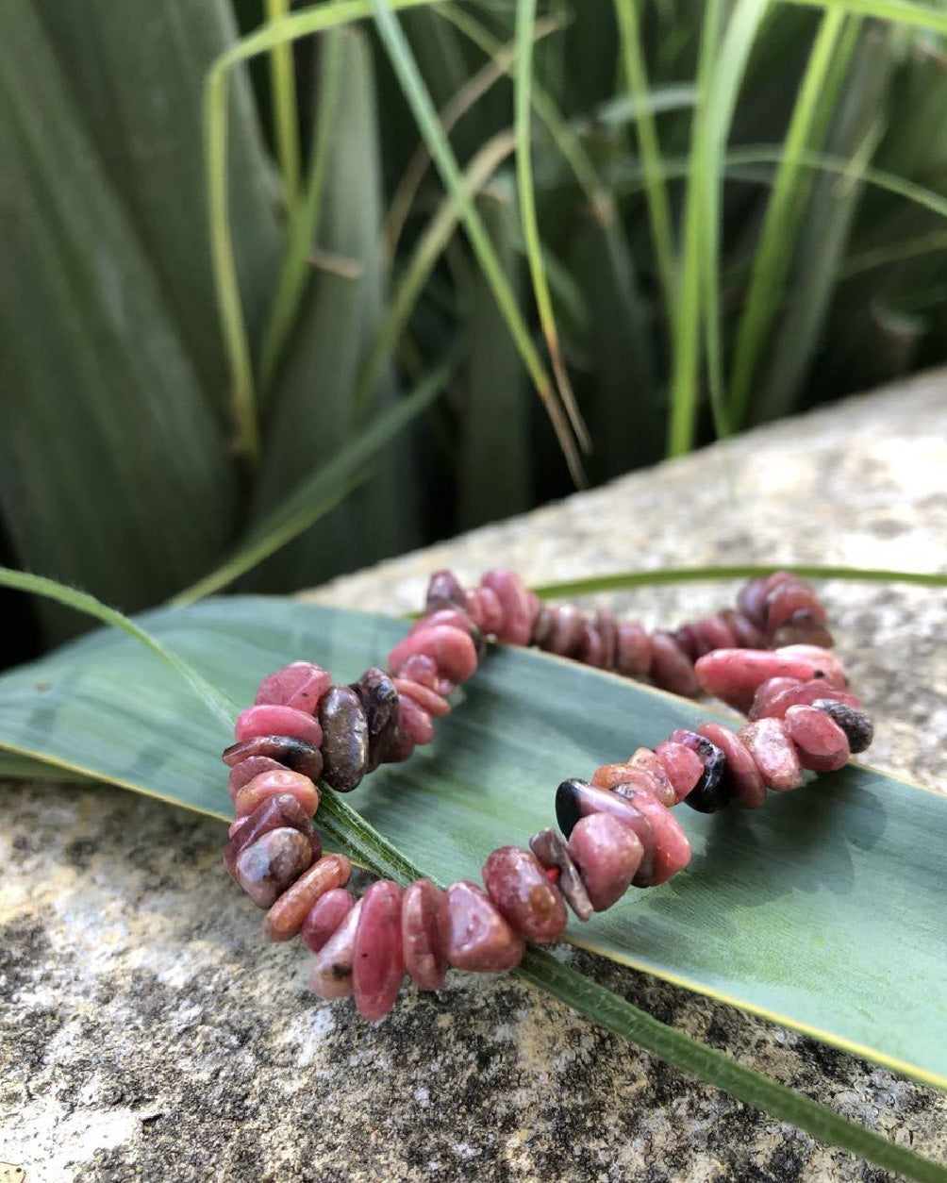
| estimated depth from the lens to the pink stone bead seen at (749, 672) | 0.17 m. |
